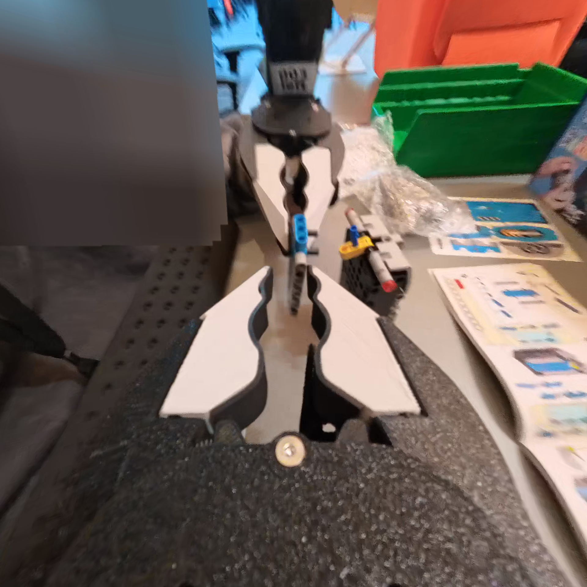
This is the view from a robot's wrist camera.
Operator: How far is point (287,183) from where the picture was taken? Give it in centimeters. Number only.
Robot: 25.3
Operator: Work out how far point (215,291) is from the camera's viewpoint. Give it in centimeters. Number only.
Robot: 28.0
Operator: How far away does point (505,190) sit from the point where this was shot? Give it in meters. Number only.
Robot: 0.391
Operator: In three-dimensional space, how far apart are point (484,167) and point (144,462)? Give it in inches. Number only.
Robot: 21.9
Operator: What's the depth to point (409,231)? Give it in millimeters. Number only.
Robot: 312
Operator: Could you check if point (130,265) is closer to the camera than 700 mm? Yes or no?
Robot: Yes
